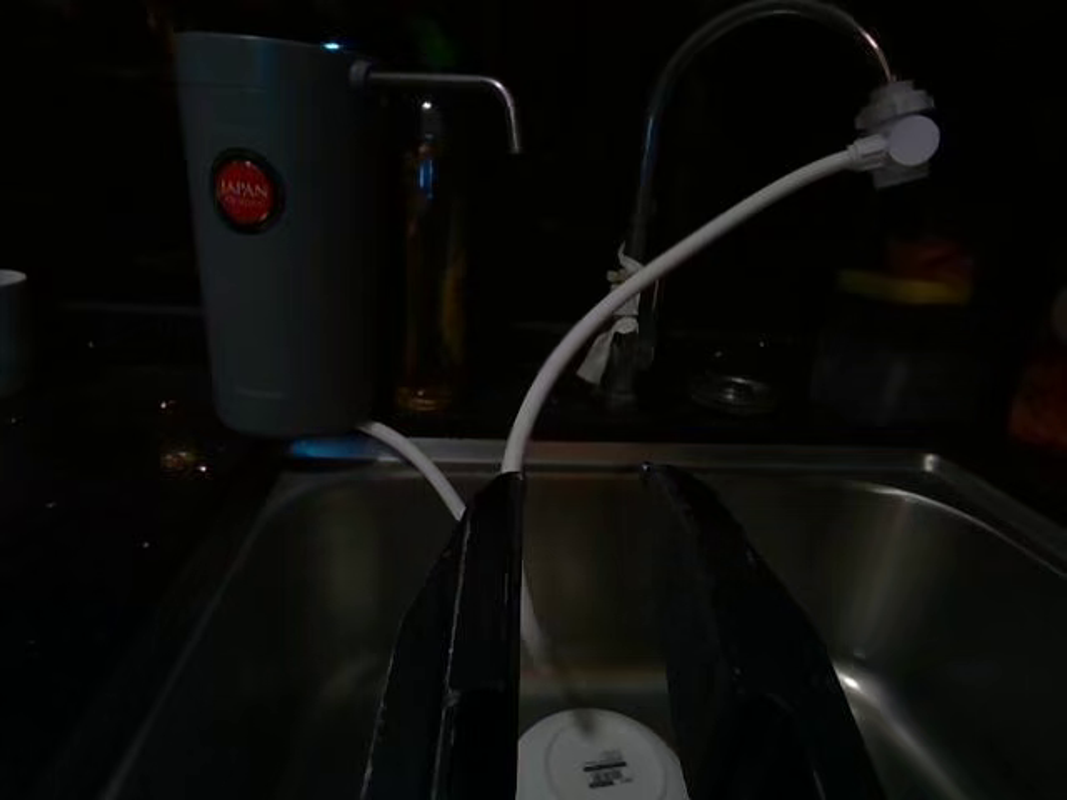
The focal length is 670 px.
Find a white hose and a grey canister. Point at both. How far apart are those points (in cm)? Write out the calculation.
White hose: pixel (846, 159), depth ≈ 41.3 cm
Grey canister: pixel (275, 125), depth ≈ 38.7 cm
Offset across the image ≈ 34.1 cm
Depth offset = 41.3 − 38.7 = 2.6 cm
Distance = √(offset across the image² + depth offset²) = √(34.1² + 2.6²) = 34.2 cm
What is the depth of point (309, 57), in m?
0.381
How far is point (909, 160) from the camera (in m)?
0.405
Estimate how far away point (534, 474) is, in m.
0.503
